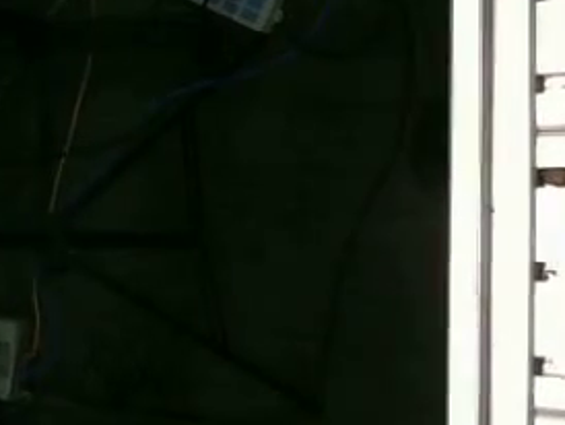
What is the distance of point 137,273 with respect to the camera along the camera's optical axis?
127.5cm

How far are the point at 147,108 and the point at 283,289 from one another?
361 mm

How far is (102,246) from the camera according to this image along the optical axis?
1303mm

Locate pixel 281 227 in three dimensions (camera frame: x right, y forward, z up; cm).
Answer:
(-0.1, 118.0, -2.2)

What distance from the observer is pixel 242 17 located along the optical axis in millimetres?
1229

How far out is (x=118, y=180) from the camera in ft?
4.250

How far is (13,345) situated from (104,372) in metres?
0.179

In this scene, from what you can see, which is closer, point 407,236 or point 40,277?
point 407,236

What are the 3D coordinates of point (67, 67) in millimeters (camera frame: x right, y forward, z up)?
(-350, 1351, 237)

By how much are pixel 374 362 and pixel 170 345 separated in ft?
1.057

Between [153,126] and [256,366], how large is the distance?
1.313 ft

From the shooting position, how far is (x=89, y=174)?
51.90 inches

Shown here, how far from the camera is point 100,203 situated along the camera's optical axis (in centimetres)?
130.7

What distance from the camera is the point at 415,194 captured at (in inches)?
43.46

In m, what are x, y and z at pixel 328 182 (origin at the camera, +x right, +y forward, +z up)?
(0.066, 1.154, 0.042)

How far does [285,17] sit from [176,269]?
40.9 cm

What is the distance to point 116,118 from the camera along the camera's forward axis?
4.278 feet

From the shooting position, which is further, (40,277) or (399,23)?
(40,277)

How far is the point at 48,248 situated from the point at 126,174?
0.615 feet

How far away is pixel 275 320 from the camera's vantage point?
46.39 inches
